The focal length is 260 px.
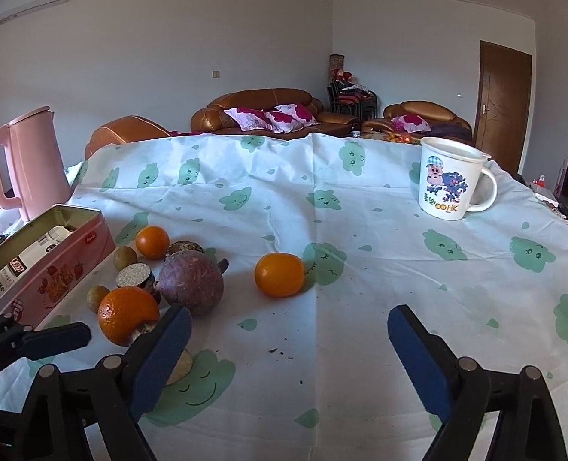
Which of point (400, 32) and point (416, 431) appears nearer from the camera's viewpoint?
point (416, 431)

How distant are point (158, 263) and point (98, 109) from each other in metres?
2.469

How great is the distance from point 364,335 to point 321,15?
500.0 cm

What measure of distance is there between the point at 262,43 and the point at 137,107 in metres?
1.880

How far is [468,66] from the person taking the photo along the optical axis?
2.610 m

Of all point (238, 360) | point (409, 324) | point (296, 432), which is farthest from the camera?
point (238, 360)

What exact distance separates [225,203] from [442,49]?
437.9cm

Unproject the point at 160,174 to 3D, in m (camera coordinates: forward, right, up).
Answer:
(0.448, -0.232, 0.106)

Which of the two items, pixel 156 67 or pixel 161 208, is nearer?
pixel 161 208

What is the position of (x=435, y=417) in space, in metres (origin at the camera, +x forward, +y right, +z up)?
(0.106, 0.089, -0.109)

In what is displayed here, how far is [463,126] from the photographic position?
2767 mm

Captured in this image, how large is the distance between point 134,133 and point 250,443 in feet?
4.910

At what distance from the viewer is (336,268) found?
0.748 feet

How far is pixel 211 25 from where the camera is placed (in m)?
2.249

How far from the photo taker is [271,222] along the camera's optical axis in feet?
1.006

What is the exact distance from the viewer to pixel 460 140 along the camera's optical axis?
259.4cm

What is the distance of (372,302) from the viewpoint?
7.64 inches

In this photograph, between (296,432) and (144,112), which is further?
(144,112)

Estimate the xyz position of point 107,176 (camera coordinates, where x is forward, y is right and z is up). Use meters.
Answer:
(0.452, -0.368, 0.113)

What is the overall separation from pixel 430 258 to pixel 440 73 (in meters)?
4.258

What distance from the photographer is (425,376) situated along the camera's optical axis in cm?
6.8

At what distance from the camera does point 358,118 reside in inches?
143.53

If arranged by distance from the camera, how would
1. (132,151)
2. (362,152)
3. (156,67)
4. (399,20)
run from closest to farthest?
(362,152) → (132,151) → (156,67) → (399,20)
